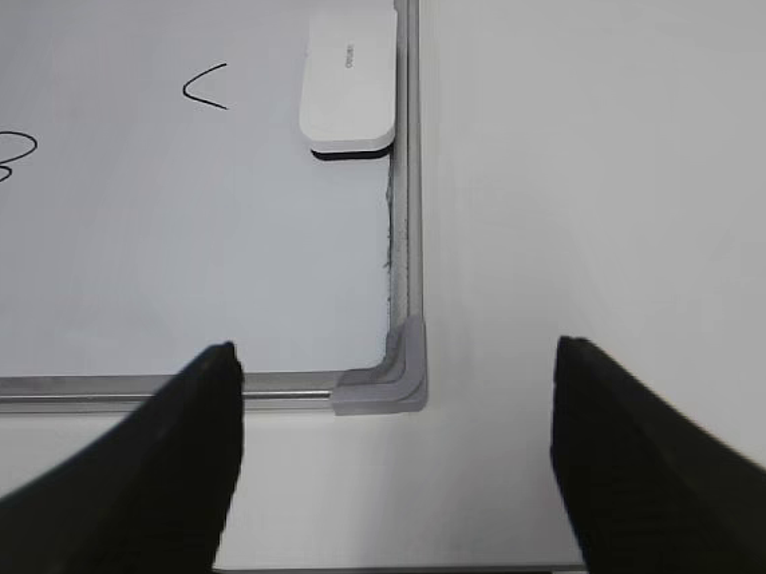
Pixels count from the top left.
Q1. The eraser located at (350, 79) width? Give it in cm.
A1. 6.0

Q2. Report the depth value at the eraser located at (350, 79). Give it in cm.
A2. 42.3

